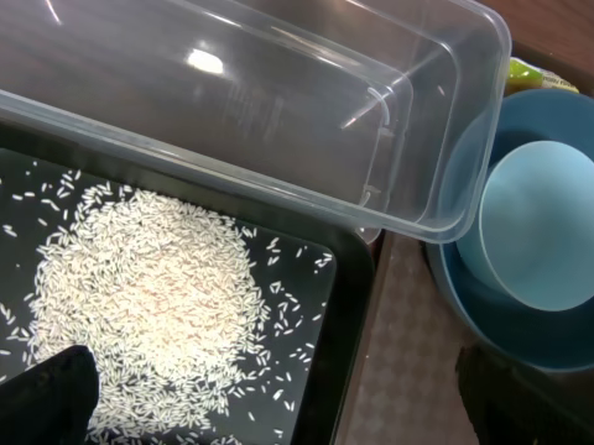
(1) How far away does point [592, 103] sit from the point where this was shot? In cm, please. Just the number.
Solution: 31.0
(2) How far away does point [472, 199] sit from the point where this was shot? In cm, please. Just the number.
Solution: 20.8
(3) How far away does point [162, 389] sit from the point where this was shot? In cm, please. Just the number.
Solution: 25.9
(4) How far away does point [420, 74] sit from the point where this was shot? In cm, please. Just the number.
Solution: 28.7
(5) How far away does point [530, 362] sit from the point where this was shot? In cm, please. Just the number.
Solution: 29.0
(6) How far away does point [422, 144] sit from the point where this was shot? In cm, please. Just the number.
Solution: 27.2
